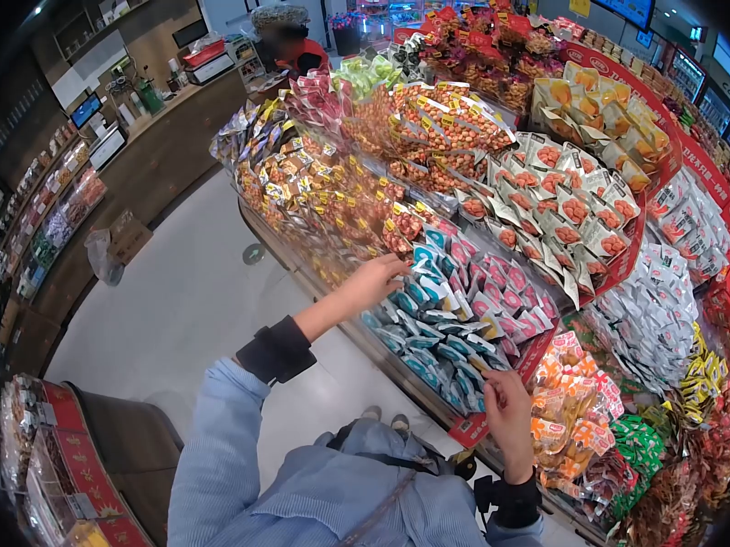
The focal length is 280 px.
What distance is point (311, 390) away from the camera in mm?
1313

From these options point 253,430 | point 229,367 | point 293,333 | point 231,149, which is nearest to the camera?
point 253,430

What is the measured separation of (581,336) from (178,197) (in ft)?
8.494

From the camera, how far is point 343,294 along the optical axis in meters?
0.398

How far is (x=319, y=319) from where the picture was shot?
1.261 ft

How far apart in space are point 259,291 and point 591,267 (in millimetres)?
1667

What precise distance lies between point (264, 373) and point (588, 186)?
63.9cm

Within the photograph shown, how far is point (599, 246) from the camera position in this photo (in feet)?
1.122

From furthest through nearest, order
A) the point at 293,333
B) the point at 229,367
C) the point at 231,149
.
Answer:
the point at 231,149 > the point at 293,333 > the point at 229,367

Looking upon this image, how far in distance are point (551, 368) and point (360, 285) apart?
37.9 cm

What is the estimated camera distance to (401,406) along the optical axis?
127.9cm

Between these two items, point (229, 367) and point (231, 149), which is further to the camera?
point (231, 149)

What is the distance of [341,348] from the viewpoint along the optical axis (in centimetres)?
131.8

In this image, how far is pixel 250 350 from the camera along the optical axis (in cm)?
35.8

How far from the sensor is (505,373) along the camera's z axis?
0.322 m

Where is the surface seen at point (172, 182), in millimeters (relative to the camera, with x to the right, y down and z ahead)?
(-1502, -722, 1730)

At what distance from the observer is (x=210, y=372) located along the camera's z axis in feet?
1.065

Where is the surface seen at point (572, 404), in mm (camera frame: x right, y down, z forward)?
(385, 241, 374)

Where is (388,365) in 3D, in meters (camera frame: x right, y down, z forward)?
(0.060, 0.235, 0.691)

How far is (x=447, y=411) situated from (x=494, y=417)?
1.138 feet

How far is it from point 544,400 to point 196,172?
2.482m

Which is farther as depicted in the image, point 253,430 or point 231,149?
point 231,149
